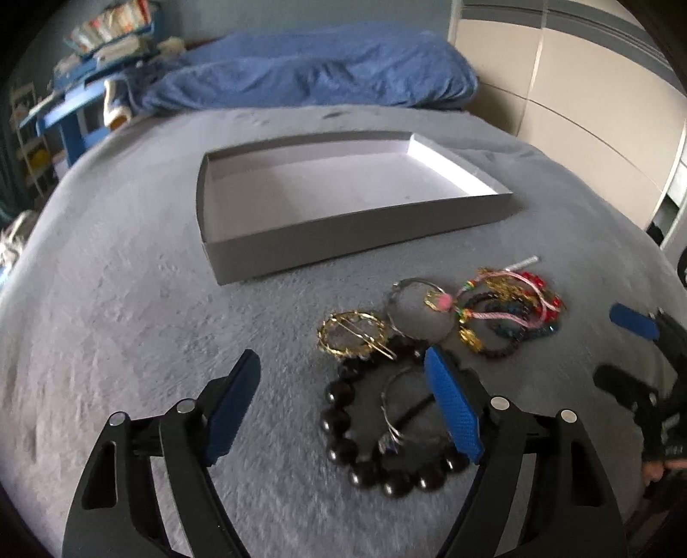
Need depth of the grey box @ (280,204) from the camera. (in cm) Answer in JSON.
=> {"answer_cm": 23.6}
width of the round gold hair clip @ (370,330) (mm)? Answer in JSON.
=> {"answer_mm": 40}
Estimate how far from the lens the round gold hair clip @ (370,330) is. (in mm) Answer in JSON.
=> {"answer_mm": 151}
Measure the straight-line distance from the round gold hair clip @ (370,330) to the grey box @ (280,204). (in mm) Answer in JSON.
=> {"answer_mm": 152}
